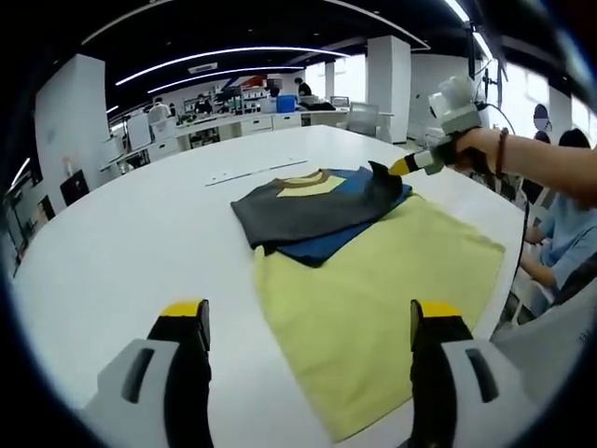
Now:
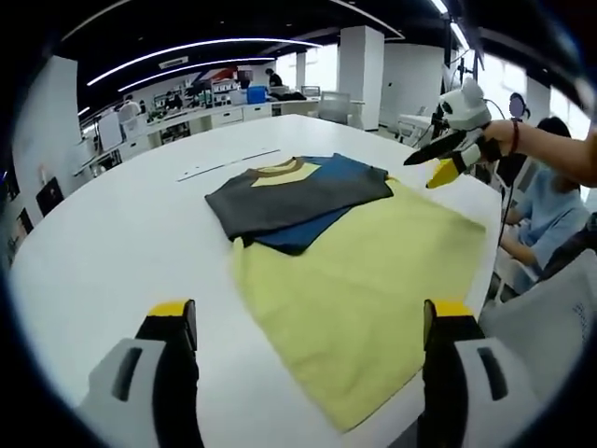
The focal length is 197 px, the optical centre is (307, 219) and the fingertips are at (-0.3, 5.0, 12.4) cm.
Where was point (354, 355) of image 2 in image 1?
[360, 366]
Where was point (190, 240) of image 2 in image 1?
[214, 245]
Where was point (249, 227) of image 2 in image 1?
[271, 236]
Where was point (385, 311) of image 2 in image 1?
[395, 325]
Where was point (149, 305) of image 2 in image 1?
[163, 306]
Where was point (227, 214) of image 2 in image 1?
[251, 222]
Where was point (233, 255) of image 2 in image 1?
[254, 263]
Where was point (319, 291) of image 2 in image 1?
[334, 303]
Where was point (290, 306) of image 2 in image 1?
[305, 316]
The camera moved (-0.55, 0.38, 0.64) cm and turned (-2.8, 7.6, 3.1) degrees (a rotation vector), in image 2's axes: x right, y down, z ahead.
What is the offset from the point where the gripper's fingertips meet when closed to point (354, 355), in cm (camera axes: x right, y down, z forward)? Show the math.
In image 1: (360, 366)
Lens distortion: too large to triangulate
Estimated depth ≈ 13.5 cm
Right of the camera ≈ 4.0 cm
Down from the camera ≈ 11.6 cm
Offset = (right, down, depth) - fingertips = (4.0, 11.6, 13.5) - (-0.3, 5.0, 12.4) = (4.3, 6.6, 1.1) cm
Between the fingers? no
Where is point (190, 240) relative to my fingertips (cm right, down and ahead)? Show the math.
In image 1: (214, 245)
Lens distortion: too large to triangulate
Estimated depth ≈ 24.2 cm
Right of the camera ≈ -16.5 cm
Down from the camera ≈ 3.0 cm
Offset = (right, down, depth) - fingertips = (-16.5, 3.0, 24.2) - (-0.3, 5.0, 12.4) = (-16.2, -2.0, 11.8) cm
Between the fingers? no
